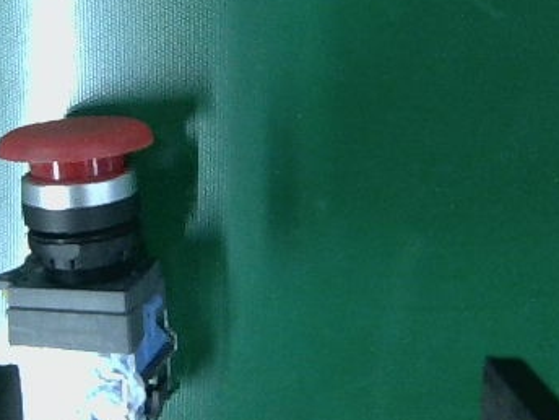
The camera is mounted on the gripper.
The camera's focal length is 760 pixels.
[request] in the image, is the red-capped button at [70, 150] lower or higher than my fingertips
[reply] higher
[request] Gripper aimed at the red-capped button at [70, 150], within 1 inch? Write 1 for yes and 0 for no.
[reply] 0
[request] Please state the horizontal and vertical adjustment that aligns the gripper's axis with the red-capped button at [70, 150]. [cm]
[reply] 4.0 left and 4.5 up
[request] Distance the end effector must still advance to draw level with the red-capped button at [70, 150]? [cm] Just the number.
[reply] 2.1
